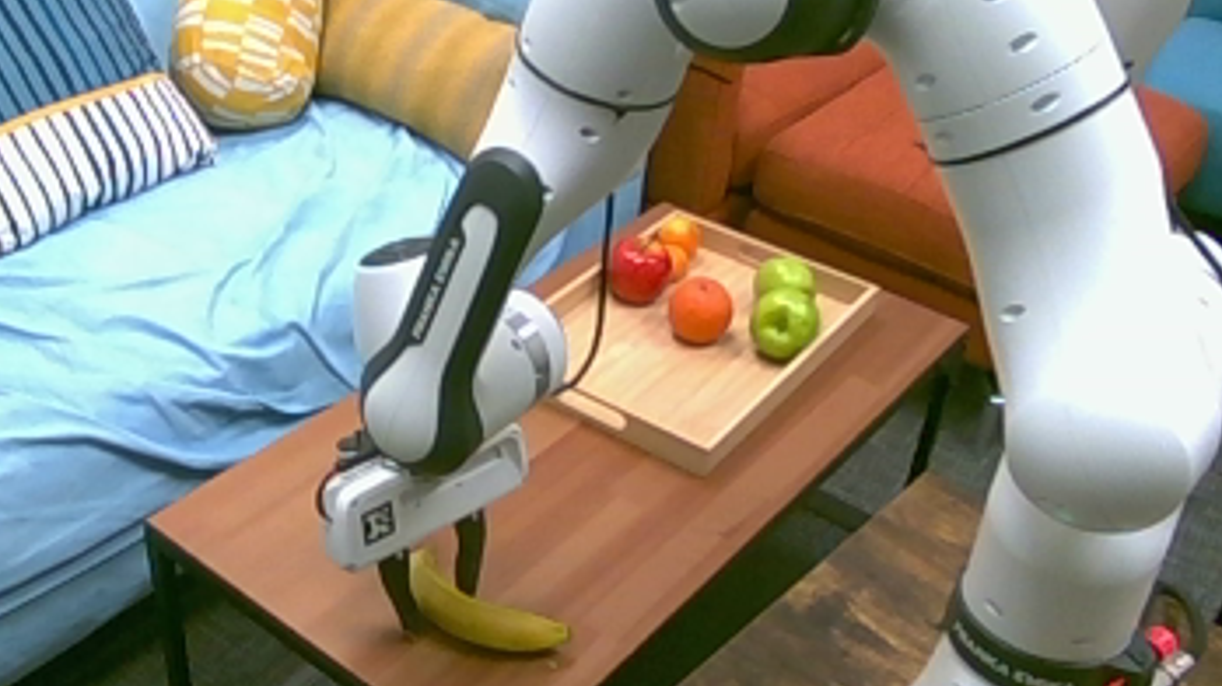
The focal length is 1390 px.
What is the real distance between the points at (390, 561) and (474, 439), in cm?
22.8
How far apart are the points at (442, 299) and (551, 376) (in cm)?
14.9
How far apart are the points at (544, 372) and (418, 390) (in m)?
0.120
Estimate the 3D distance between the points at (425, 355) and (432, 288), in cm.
4.9
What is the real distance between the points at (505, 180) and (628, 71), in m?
0.103
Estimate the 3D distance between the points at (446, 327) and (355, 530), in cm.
24.6
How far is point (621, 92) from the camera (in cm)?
88.0
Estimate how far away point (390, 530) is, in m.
1.147
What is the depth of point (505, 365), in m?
1.007
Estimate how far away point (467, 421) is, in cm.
97.1
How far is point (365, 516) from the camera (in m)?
1.127
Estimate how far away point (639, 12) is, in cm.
85.1
